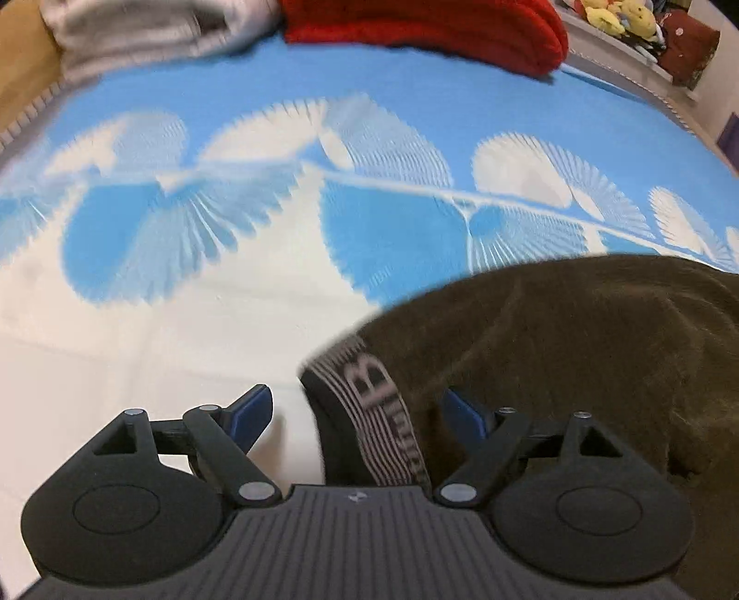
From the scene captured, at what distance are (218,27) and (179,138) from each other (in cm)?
32.5

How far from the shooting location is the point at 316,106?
0.388m

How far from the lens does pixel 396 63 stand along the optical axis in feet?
1.587

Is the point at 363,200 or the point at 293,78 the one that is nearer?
the point at 363,200

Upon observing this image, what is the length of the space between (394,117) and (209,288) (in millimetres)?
306

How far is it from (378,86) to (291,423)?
0.461 metres

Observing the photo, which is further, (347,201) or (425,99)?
(425,99)

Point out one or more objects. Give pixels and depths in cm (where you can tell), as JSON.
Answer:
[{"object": "brown pants", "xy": [578, 351]}, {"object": "blue-and-white bedsheet", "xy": [231, 296], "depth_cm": 24.9}, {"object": "smooth printed sheet", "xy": [277, 116], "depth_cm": 37.5}]

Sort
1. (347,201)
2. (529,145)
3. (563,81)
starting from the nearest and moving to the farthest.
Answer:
(347,201), (529,145), (563,81)

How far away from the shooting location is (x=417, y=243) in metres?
0.287

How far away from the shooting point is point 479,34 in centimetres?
48.2

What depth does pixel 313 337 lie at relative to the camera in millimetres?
239

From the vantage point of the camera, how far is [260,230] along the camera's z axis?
281mm

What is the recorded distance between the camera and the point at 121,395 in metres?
0.203

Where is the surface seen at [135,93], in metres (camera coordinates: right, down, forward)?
(-0.404, -0.381, 0.428)

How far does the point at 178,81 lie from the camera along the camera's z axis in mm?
441

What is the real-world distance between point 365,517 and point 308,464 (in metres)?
0.158

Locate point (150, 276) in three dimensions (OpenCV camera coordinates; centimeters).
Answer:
(-17.8, -2.6, 25.3)
